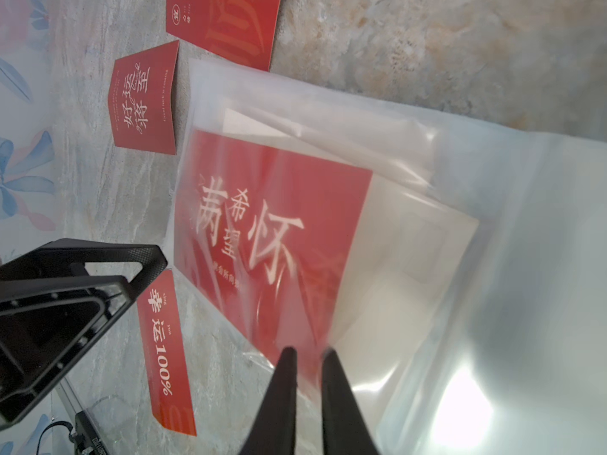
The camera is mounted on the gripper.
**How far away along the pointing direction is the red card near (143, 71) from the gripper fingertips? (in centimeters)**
About 24 cm.

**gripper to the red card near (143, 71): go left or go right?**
Left.

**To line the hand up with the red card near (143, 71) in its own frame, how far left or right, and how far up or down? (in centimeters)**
Left 17 cm; up 7 cm.

